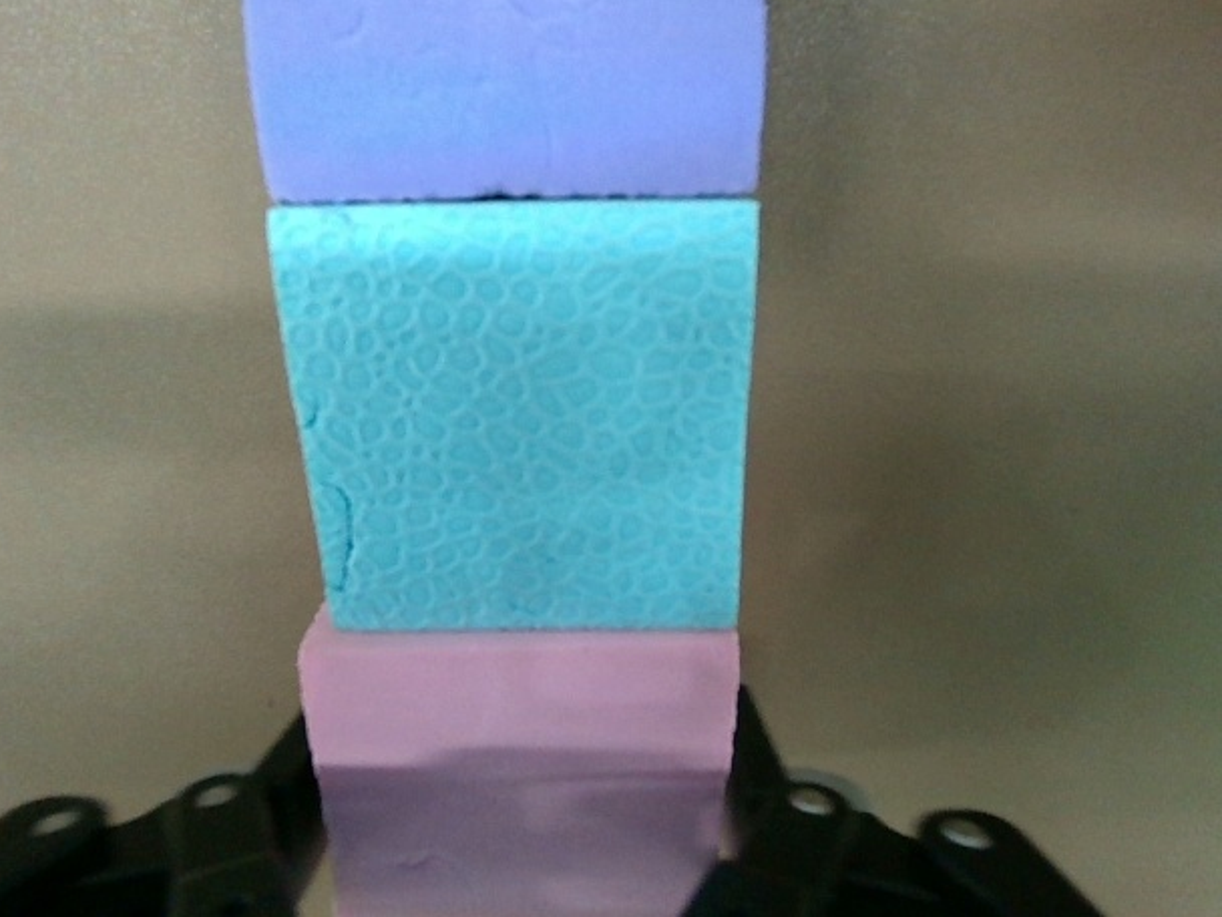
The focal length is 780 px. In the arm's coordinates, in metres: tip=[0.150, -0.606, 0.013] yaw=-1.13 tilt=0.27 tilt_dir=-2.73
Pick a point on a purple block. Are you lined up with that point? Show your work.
Purple block: pixel (505, 63)
Spot straight below the gripper: (536, 737)
Gap right in the picture: about 0.003 m
Gap up in the picture: about 0.125 m
Picture right, in the arm's axes = (cos(yaw), sin(yaw)) = (cos(-1.13), sin(-1.13)) = (0.427, -0.904)
Picture up, in the arm's axes = (-sin(yaw), cos(yaw)) = (0.904, 0.427)
Move = gap right * picture right + gap up * picture up = 0.003 * (0.427, -0.904) + 0.125 * (0.904, 0.427) = (0.114, 0.051) m
Target = tip + move = (0.150, -0.606) + (0.114, 0.051) = (0.264, -0.555) m
Distance to move = sqrt(0.114^2 + 0.051^2) = 0.125 m
Lined up (within 0.02 m)? 0.125 >= 0.02, so no
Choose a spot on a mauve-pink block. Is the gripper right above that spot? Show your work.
Mauve-pink block: pixel (517, 724)
Spot straight below the gripper: (536, 737)
Gap right in the picture: about 0.001 m
Gap up in the picture: about 0.036 m
Picture right, in the arm's axes = (cos(yaw), sin(yaw)) = (cos(-1.13), sin(-1.13)) = (0.427, -0.904)
Picture up, in the arm's axes = (-sin(yaw), cos(yaw)) = (0.904, 0.427)
Move = gap right * picture right + gap up * picture up = 0.001 * (0.427, -0.904) + 0.036 * (0.904, 0.427) = (0.033, 0.014) m
Target = tip + move = (0.150, -0.606) + (0.033, 0.014) = (0.183, -0.592) m
Distance to move = sqrt(0.033^2 + 0.014^2) = 0.036 m
Lined up (within 0.02 m)? 0.036 >= 0.02, so no
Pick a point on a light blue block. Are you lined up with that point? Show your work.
Light blue block: pixel (517, 415)
Spot straight below the gripper: (536, 737)
Gap right in the picture: about 0.003 m
Gap up in the picture: about 0.084 m
Picture right, in the arm's axes = (cos(yaw), sin(yaw)) = (cos(-1.13), sin(-1.13)) = (0.427, -0.904)
Picture up, in the arm's axes = (-sin(yaw), cos(yaw)) = (0.904, 0.427)
Move = gap right * picture right + gap up * picture up = 0.003 * (0.427, -0.904) + 0.084 * (0.904, 0.427) = (0.077, 0.033) m
Target = tip + move = (0.150, -0.606) + (0.077, 0.033) = (0.227, -0.573) m
Distance to move = sqrt(0.077^2 + 0.033^2) = 0.084 m
Lined up (within 0.02 m)? 0.084 >= 0.02, so no
